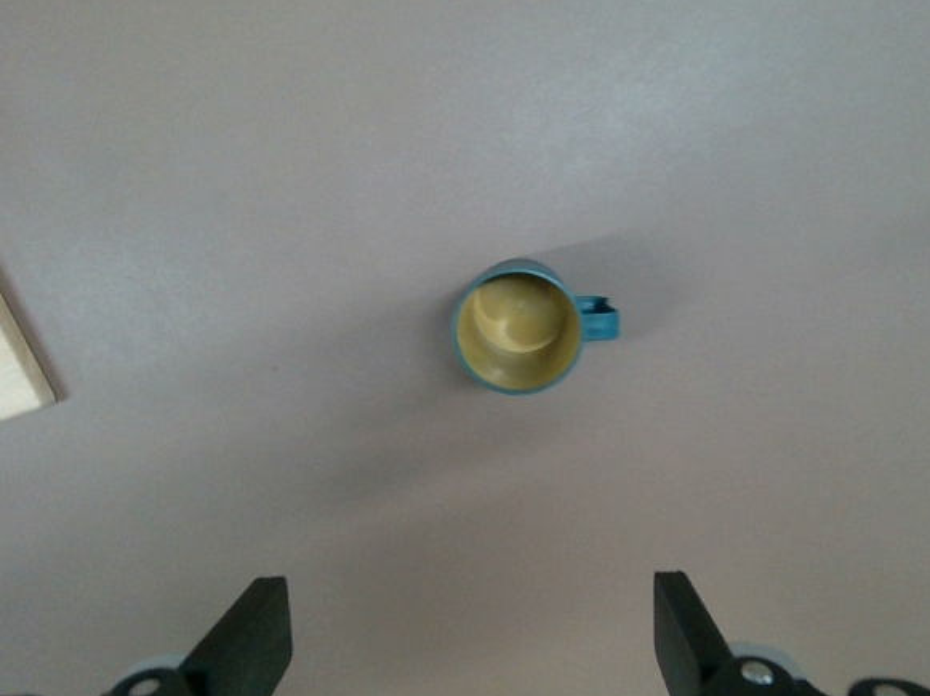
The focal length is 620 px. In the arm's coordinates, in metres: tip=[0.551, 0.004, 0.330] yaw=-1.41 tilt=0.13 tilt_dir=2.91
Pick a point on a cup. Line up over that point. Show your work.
Cup: at (521, 330)
Going straight down, the gripper lands at: (519, 333)
Offset right in the image: about 0.000 m
Offset up in the image: about 0.003 m
Image right, in the arm's axes = (cos(yaw), sin(yaw)) = (cos(-1.41), sin(-1.41)) = (0.160, -0.987)
Image up, in the arm's axes = (-sin(yaw), cos(yaw)) = (0.987, 0.160)
Move = offset right * image right + offset up * image up = 0.000 * (0.160, -0.987) + 0.003 * (0.987, 0.160) = (0.003, 0.000) m
New position = tip + move = (0.551, 0.004) + (0.003, 0.000) = (0.554, 0.004) m
Length of the move = sqrt(0.003^2 + 0.000^2) = 0.003 m
Already lined up (within 0.02 m)? 0.003 < 0.02, so yes
